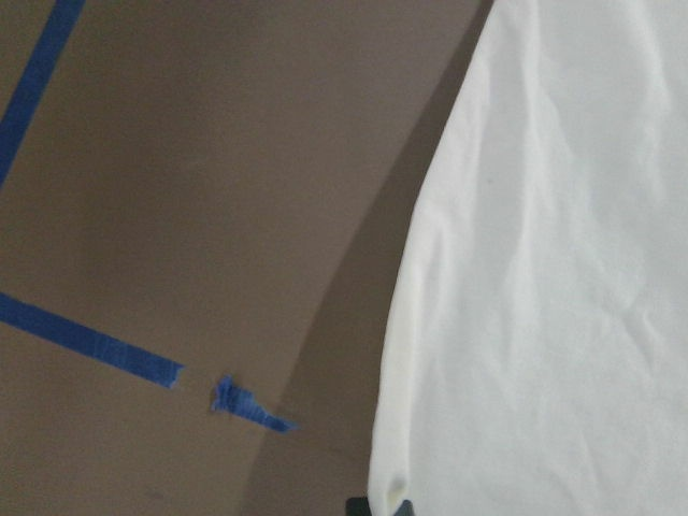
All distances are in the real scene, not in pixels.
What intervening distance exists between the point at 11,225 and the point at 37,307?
33 mm

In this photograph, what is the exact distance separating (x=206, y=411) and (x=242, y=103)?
118 mm

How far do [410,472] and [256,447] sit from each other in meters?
0.06

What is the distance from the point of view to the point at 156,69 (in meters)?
0.19

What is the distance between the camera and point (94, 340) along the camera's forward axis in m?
0.19

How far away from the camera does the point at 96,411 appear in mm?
188

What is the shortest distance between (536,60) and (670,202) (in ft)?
0.26

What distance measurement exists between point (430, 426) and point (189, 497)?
0.312 ft

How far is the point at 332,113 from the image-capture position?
7.63 inches

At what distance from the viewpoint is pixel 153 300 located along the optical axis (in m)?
0.19

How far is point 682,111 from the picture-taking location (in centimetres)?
20.0

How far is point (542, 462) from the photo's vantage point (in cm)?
19.5

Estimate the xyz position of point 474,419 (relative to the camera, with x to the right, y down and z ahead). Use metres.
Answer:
(0.050, 0.062, 0.194)

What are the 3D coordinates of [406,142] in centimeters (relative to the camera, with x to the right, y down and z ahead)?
(2.4, -4.6, 19.5)

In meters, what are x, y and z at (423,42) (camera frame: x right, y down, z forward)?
(0.031, -0.086, 0.196)

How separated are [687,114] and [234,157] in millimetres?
181

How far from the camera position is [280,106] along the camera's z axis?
193 mm

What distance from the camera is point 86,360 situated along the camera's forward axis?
188mm
